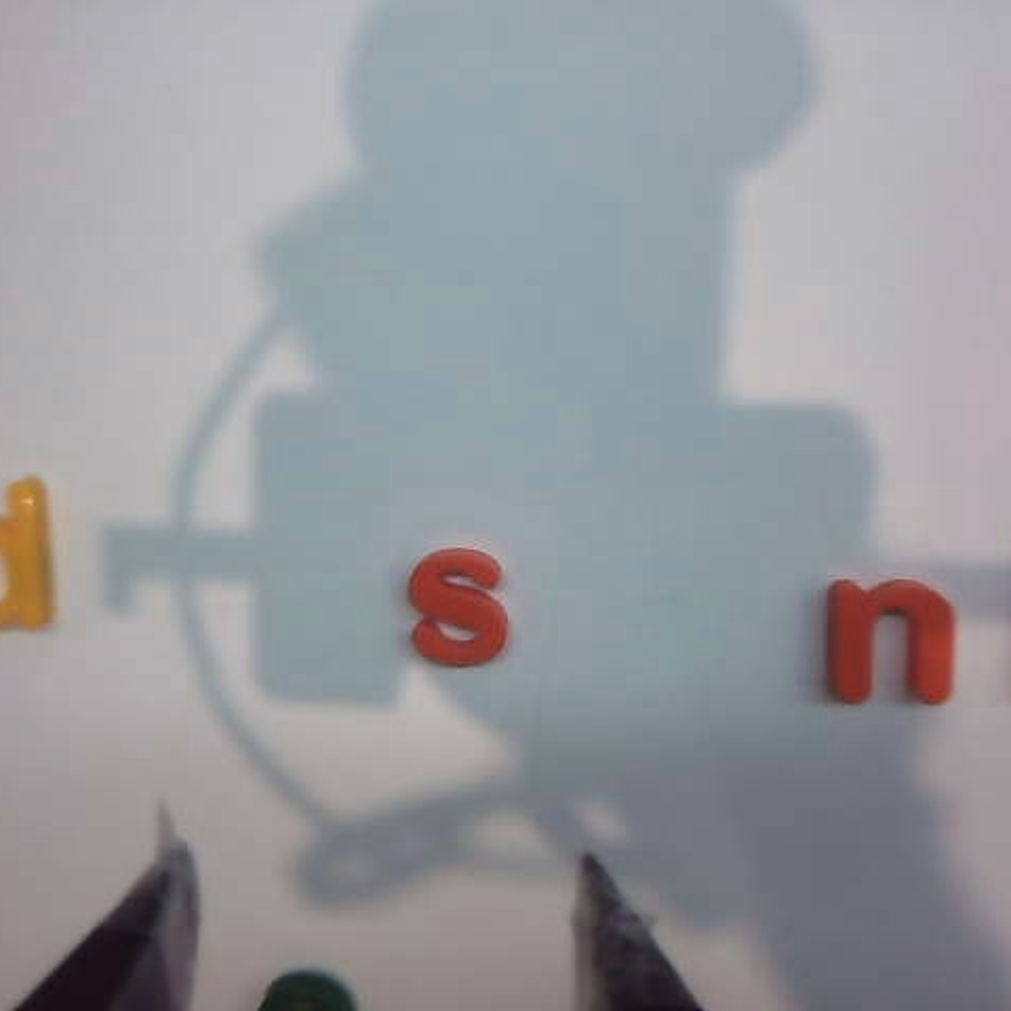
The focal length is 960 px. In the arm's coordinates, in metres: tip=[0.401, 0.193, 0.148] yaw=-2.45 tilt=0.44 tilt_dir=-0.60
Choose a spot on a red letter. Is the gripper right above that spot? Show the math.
Red letter: pixel (441, 599)
Where the gripper would land: (496, 626)
Gap right in the picture ~ -0.011 m
Gap up in the picture ~ 0.005 m
Picture right, in the arm's axes = (cos(yaw), sin(yaw)) = (cos(-2.45), sin(-2.45)) = (-0.770, -0.638)
Picture up, in the arm's axes = (-sin(yaw), cos(yaw)) = (0.638, -0.770)
Move = gap right * picture right + gap up * picture up = -0.011 * (-0.770, -0.638) + 0.005 * (0.638, -0.770) = (0.012, 0.003) m
Goal = tip + move = (0.401, 0.193) + (0.012, 0.003) = (0.413, 0.196) m
Length of the move = sqrt(0.012**2 + 0.003**2) = 0.012 m
Lined up (within 0.02 m)? 0.012 < 0.02, so yes
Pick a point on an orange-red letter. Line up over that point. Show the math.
Orange-red letter: pixel (858, 609)
Where the gripper would land: (496, 626)
Gap right in the picture ~ 0.070 m
Gap up in the picture ~ 0.007 m
Picture right, in the arm's axes = (cos(yaw), sin(yaw)) = (cos(-2.45), sin(-2.45)) = (-0.770, -0.638)
Picture up, in the arm's axes = (-sin(yaw), cos(yaw)) = (0.638, -0.770)
Move = gap right * picture right + gap up * picture up = 0.070 * (-0.770, -0.638) + 0.007 * (0.638, -0.770) = (-0.049, -0.050) m
Goal = tip + move = (0.401, 0.193) + (-0.049, -0.050) = (0.352, 0.143) m
Length of the move = sqrt((-0.049)**2 + (-0.050)**2) = 0.070 m
Already lined up (within 0.02 m)? 0.070 >= 0.02, so no
